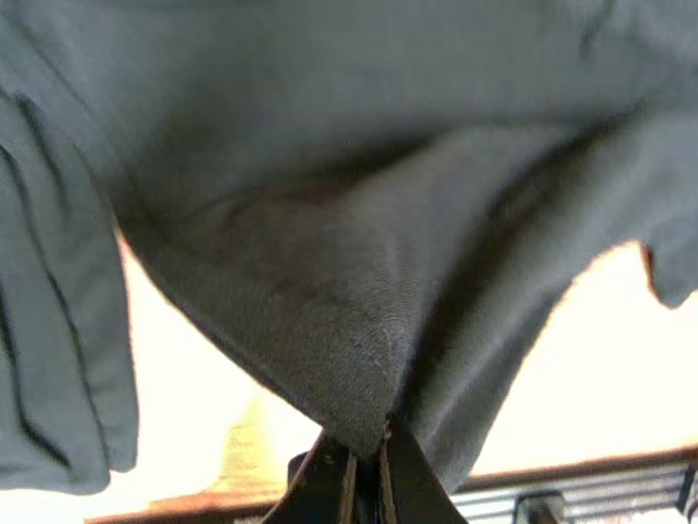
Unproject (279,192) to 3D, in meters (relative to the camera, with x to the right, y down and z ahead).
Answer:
(-0.043, -0.043, 0.299)

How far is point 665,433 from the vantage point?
17.34 inches

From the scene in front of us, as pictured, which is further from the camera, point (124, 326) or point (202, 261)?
point (124, 326)

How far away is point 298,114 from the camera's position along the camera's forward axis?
295 millimetres

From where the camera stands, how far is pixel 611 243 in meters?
0.346

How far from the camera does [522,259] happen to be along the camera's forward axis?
0.318 m

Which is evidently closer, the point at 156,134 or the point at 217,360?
the point at 156,134

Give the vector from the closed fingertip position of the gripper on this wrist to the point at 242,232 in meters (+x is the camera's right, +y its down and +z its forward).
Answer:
(-0.068, -0.052, 0.196)

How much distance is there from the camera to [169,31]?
0.274m

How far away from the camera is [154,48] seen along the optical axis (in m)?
0.276

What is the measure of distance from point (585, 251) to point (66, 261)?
1.166ft

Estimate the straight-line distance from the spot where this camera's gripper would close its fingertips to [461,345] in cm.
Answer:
24.0

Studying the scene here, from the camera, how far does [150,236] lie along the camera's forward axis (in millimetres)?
308

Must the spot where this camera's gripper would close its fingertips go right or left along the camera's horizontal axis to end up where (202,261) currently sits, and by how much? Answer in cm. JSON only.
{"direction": "left", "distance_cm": 9.2}

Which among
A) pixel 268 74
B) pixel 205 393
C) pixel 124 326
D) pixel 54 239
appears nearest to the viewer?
pixel 268 74

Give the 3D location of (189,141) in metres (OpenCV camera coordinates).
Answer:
(-0.098, -0.074, 0.295)

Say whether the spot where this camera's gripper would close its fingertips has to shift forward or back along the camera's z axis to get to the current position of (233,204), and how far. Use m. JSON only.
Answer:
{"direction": "forward", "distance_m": 0.205}

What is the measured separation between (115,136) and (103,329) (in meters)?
0.136

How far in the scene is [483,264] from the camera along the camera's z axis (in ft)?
1.064

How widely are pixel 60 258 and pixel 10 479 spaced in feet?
0.583

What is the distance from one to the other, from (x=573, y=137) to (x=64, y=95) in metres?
0.322

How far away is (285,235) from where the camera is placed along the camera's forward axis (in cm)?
28.3

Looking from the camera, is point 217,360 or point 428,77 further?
point 217,360

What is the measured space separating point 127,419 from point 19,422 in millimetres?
67

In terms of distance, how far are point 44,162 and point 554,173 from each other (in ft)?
1.063

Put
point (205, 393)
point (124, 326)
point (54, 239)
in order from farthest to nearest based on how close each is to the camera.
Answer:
point (205, 393) > point (124, 326) > point (54, 239)

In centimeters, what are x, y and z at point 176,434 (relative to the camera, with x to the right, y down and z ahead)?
(-13.8, 13.8, 38.3)
